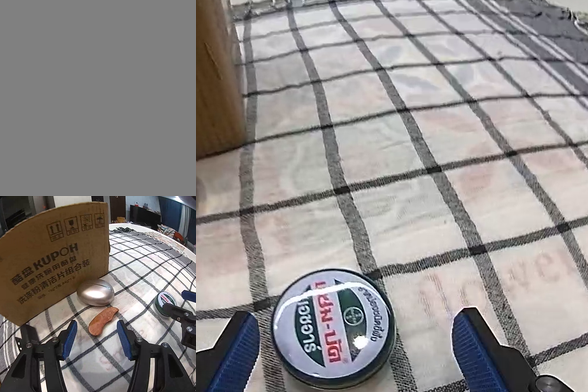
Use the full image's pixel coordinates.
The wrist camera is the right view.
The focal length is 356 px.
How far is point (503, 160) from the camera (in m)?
0.199
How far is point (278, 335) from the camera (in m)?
0.127
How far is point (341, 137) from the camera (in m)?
0.217
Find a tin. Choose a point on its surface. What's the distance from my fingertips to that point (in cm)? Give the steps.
Where the fingertips would meet: at (356, 321), depth: about 12.9 cm
Tin: at (334, 334), depth: about 12.7 cm
Ahead = object depth - fingertip depth = 12.7 - 12.9 = -0.2 cm
Right of the fingertips: about -0.8 cm
Down from the fingertips: about 0.4 cm
Straight-line distance = sqrt(ahead^2 + right^2 + down^2) = sqrt((-0.2)^2 + (-0.8)^2 + 0.4^2) = 0.9 cm
